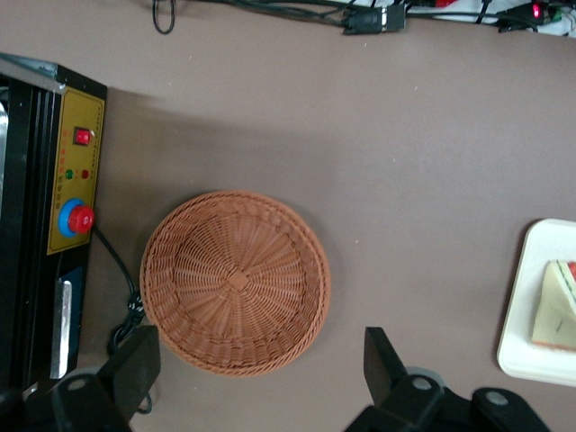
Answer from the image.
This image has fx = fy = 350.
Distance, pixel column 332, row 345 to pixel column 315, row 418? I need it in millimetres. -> 141mm
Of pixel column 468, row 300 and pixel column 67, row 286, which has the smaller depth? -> pixel column 67, row 286
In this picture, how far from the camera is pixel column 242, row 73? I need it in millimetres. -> 544mm
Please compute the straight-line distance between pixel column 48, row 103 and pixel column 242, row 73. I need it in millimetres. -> 267mm
